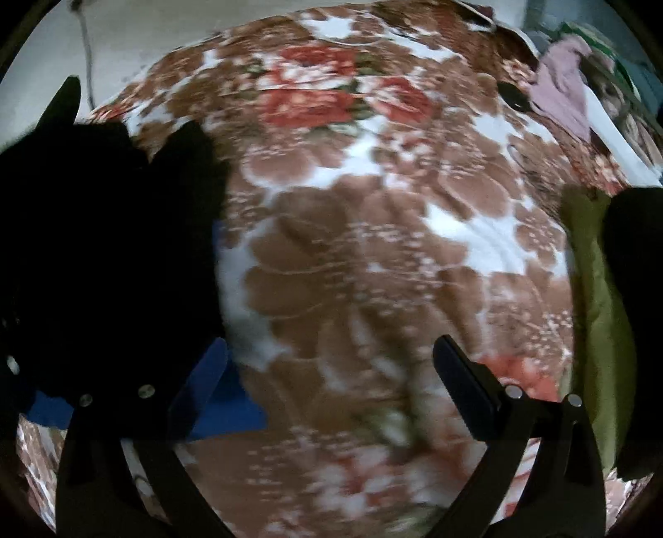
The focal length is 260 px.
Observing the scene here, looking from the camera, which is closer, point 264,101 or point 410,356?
point 410,356

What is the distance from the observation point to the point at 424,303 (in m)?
0.192

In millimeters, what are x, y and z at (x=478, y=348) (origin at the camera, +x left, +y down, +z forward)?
(-119, 66, 172)

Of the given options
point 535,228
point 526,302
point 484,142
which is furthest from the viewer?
point 484,142

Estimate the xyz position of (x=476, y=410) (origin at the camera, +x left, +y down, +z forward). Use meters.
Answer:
(-0.050, 0.050, 0.067)

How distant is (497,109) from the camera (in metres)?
0.309

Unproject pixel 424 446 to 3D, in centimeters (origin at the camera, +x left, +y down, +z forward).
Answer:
(-6.9, 13.4, 14.4)

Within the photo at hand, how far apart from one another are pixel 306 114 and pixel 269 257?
0.219 m

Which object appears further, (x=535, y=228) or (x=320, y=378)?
(x=535, y=228)

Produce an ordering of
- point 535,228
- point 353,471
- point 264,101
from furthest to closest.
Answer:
point 264,101 > point 535,228 > point 353,471

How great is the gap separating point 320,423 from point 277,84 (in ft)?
1.566

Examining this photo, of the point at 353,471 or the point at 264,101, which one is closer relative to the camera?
the point at 353,471

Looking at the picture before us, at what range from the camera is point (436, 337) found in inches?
6.99

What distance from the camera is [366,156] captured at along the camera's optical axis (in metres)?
0.268

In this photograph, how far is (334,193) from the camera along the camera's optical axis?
251 millimetres

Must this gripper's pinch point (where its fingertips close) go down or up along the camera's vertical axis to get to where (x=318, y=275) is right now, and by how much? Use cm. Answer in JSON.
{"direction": "up", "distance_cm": 3.0}

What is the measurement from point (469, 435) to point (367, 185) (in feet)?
0.819

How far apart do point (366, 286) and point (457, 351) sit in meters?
0.116

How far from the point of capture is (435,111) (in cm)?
29.9

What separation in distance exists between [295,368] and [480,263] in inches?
7.27

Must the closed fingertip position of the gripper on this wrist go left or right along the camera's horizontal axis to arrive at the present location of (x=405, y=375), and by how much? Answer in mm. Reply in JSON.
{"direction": "right", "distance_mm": 54}

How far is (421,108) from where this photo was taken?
0.993 ft

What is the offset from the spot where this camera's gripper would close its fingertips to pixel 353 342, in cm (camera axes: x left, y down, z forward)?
(-1.5, 2.1, 5.5)

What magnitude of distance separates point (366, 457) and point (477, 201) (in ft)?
0.870

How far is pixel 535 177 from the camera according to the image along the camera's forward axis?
25.7 cm

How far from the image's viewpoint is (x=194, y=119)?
1.086ft

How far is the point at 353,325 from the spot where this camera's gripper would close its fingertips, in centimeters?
6.4
